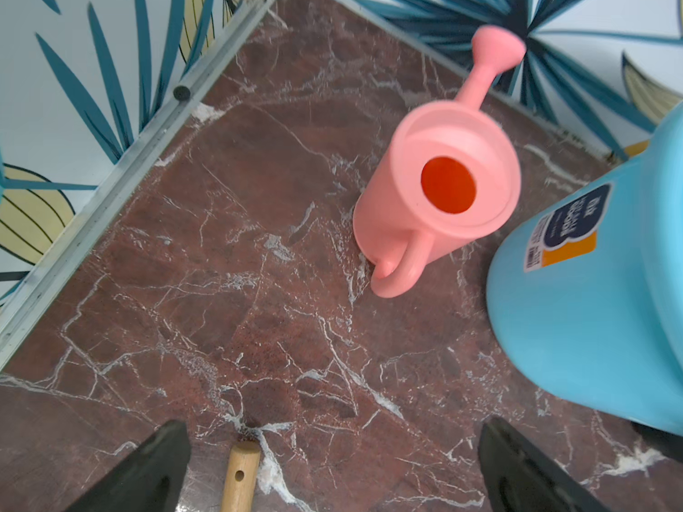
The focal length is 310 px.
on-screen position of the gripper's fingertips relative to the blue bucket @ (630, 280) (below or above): Below.
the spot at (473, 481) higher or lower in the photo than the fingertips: Lower.
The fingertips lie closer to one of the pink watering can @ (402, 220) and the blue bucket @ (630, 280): the pink watering can.
